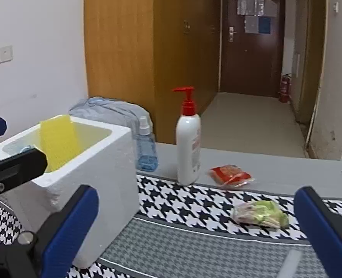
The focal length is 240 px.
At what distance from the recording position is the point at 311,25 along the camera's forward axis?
2083mm

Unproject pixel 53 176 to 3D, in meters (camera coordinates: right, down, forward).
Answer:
(-0.135, 0.044, 0.242)

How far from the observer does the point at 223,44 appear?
359.4 centimetres

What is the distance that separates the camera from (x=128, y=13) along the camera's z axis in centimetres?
140.1

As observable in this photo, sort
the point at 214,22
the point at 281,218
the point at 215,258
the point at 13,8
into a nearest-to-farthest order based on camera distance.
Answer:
the point at 215,258 < the point at 281,218 < the point at 13,8 < the point at 214,22

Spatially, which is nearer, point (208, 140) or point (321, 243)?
point (321, 243)

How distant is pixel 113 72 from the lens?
5.353ft

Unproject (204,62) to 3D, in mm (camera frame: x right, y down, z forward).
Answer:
(413, -950, 2805)

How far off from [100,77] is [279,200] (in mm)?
1581

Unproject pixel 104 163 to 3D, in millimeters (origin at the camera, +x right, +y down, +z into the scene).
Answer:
(-90, 34, 311)

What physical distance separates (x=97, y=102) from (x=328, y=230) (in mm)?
1756

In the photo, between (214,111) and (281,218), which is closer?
(281,218)

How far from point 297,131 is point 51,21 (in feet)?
8.635

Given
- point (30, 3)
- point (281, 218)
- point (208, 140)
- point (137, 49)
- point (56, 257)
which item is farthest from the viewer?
point (208, 140)

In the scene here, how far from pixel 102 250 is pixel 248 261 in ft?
0.723

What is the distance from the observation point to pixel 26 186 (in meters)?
0.251

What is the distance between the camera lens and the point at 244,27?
335.2cm

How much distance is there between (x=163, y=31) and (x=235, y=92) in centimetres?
259.0

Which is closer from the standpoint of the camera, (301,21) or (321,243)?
(321,243)

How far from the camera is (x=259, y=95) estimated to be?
12.257 feet

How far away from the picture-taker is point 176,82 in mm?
1967

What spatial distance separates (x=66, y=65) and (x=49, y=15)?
39.3 cm

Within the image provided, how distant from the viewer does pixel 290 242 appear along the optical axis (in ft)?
1.061
